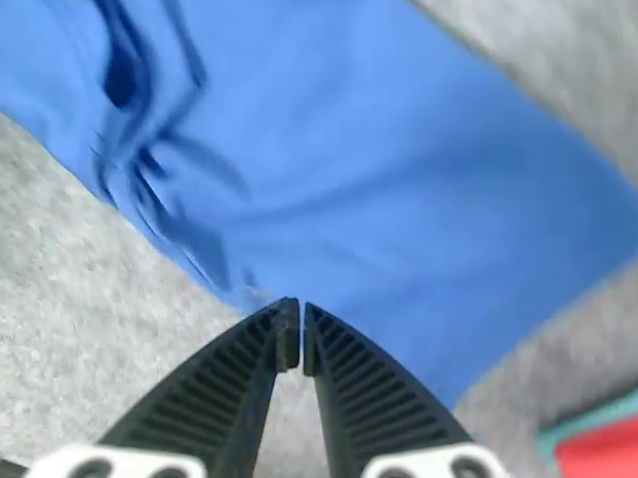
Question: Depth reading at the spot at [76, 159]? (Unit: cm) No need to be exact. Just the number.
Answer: 20

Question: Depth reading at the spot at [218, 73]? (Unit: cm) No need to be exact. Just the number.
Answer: 19

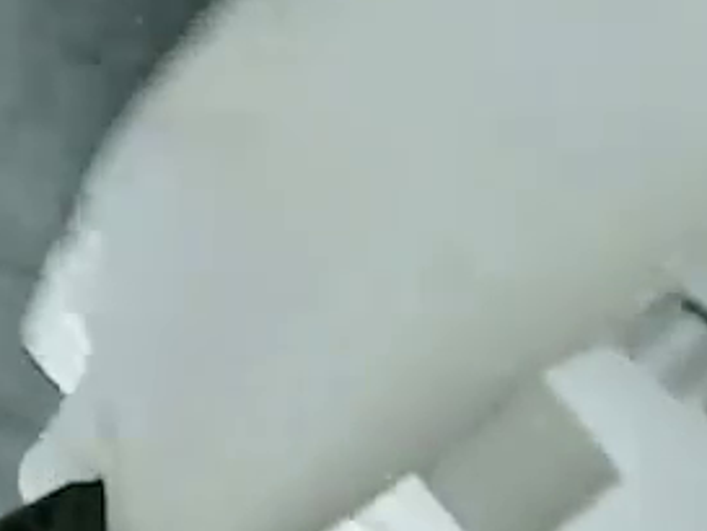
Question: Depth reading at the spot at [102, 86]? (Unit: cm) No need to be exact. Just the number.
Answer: 21

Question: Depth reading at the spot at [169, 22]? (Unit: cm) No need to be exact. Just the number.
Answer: 21

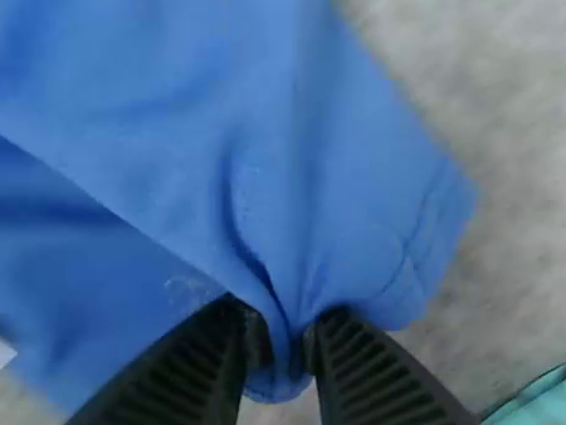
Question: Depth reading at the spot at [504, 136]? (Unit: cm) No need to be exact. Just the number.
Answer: 22

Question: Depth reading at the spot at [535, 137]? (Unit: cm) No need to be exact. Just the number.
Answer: 23

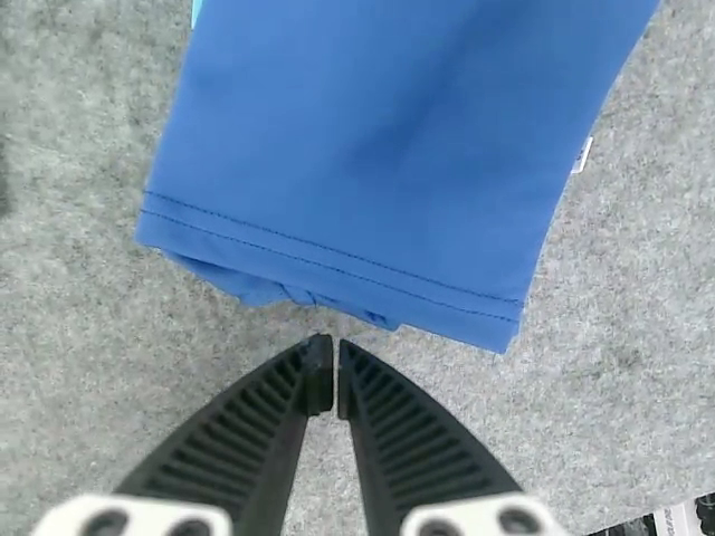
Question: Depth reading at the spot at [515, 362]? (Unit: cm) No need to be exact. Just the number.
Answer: 27

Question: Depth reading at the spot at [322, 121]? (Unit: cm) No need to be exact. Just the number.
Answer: 18

